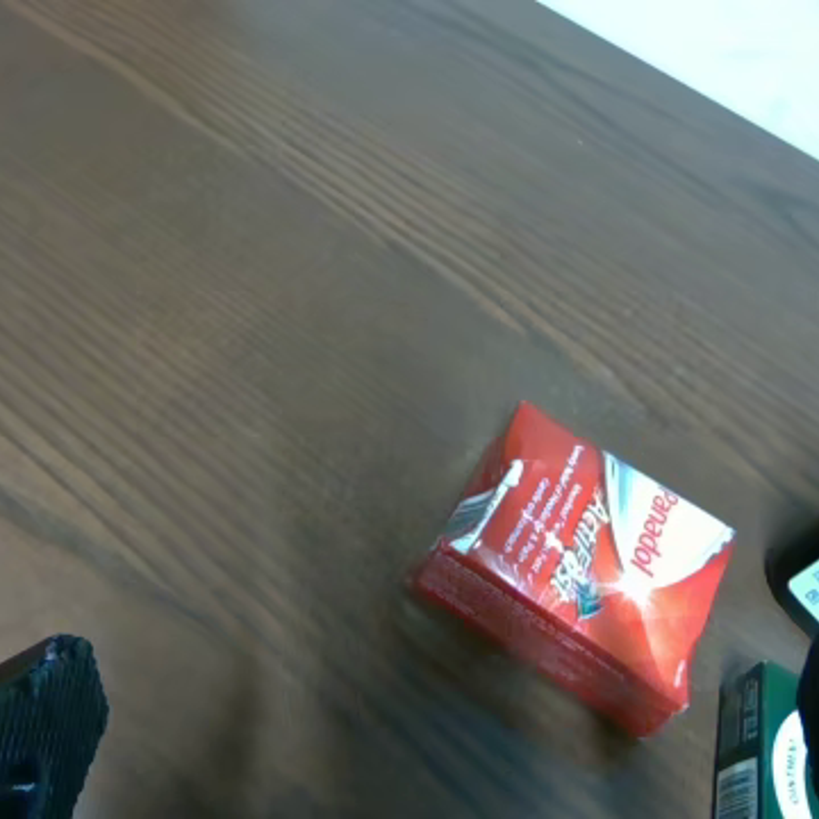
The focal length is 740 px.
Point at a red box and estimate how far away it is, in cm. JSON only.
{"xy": [576, 560], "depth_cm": 21.9}
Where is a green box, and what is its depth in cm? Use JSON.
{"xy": [763, 786], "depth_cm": 20.2}
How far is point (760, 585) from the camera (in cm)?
27.7
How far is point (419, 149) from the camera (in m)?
0.39
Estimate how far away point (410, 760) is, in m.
0.20
